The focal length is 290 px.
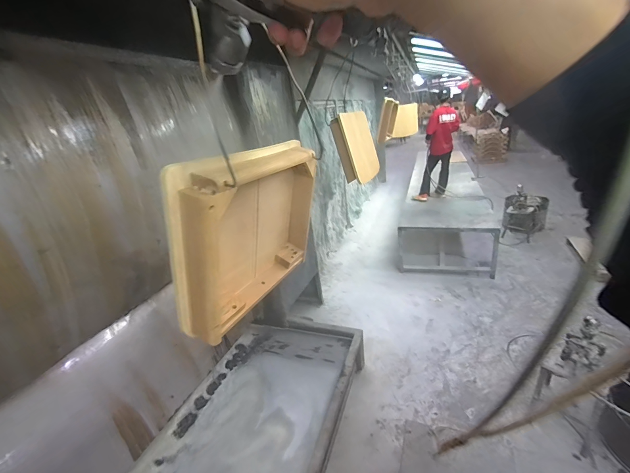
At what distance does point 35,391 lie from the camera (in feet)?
4.109

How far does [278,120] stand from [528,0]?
252.9 cm

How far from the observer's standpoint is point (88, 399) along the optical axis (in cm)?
145.6

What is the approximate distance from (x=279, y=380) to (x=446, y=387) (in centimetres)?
132.0

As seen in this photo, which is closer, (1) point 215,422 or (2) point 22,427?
(2) point 22,427

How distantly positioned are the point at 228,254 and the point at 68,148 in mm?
947

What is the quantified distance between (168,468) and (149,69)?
7.089 ft

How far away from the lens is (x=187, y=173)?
475 mm

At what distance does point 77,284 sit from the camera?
3.857 ft

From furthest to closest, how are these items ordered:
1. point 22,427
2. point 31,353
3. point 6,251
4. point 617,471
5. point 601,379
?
1. point 617,471
2. point 22,427
3. point 31,353
4. point 6,251
5. point 601,379

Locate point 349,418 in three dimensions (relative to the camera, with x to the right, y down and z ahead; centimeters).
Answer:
(25.7, 134.3, 213.9)

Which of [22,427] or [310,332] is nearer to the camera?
[22,427]

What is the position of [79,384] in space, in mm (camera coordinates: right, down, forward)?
(-1154, 724, 1417)

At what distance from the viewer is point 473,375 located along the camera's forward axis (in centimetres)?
236.1

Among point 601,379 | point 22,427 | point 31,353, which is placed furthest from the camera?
point 22,427

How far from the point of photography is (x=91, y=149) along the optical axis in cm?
116.1

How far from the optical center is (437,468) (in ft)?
4.363

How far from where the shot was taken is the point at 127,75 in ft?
4.346

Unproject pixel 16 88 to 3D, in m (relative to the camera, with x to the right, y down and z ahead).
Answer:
(-1.003, -0.498, 0.972)

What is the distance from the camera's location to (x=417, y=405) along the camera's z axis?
7.126 ft

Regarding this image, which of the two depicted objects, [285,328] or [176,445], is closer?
[176,445]

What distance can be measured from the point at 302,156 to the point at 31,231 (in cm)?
100.0

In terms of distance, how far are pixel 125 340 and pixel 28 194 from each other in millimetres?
980
